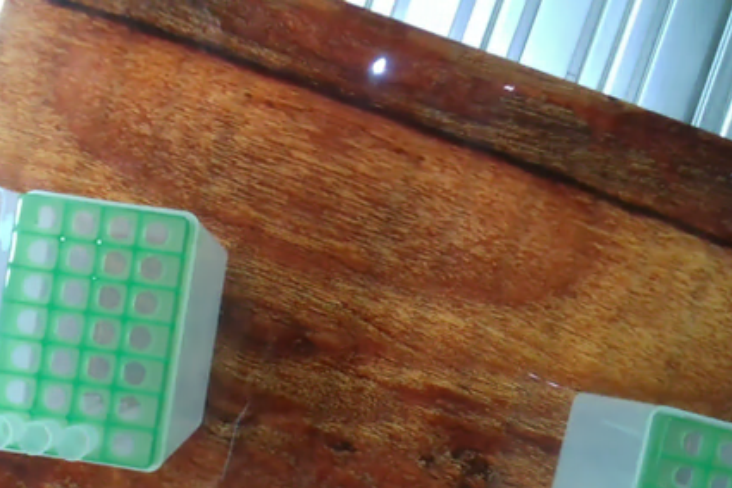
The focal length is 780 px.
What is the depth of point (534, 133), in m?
0.50
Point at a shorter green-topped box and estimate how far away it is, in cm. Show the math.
Position in the image: (114, 278)
Edge pixels: (86, 459), (124, 203)
Span in pixels = √((124 − 86)² + (459 − 203)²) = 259 px
Real span ≈ 12.1 cm
Distance from the camera = focal length × real span ÷ span in pixels = 780 × 12.1 ÷ 259 = 36.4 cm
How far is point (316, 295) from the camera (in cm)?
50.4
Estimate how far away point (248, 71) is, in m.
0.51
